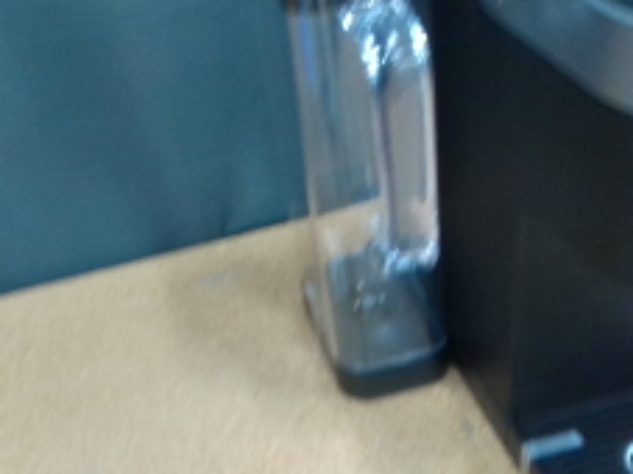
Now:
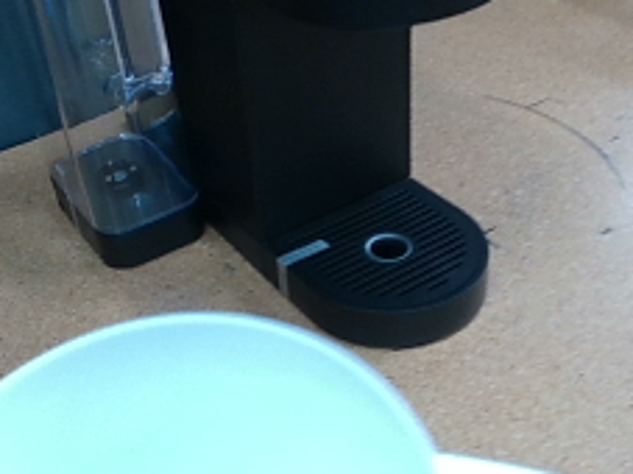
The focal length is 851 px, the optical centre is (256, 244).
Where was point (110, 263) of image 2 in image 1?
[344, 388]
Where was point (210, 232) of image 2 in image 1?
[453, 375]
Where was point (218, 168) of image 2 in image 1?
[473, 328]
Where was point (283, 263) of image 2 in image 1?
[527, 451]
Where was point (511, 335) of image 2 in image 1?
out of view
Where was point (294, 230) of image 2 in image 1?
[546, 410]
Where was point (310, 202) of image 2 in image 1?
[570, 386]
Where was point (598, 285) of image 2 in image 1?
out of view
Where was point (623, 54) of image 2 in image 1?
out of view
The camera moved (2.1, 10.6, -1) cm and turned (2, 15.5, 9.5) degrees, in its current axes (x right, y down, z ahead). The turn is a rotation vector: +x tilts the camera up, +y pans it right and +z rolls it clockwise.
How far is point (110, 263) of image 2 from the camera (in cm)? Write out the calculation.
Match in image 1: (344, 388)
Lens distortion: small
Corrected for the turn = (344, 388) rotated by (-2, -15.5, -9.5) degrees = (139, 422)
Parallax in y = 422 - 263 = 159 px
Pixels from centre = 422 - 244 = 178 px
Depth = (focal length × move down - pixels from centre × move ahead) / parallax = (851 × 10.6 - 178 × (-1)) / 159 = (9020.6 - (-178)) / 159 = 9198.6 / 159 = 57.9 cm
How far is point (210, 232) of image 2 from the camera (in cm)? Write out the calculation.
Match in image 1: (453, 375)
Lens distortion: small
Corrected for the turn = (453, 375) rotated by (-2, -15.5, -9.5) degrees = (242, 387)
Parallax in y = 387 - 232 = 155 px
Pixels from centre = 387 - 244 = 143 px
Depth = (focal length × move down - pixels from centre × move ahead) / parallax = (851 × 10.6 - 143 × (-1)) / 155 = (9020.6 - (-143)) / 155 = 9163.6 / 155 = 59.1 cm
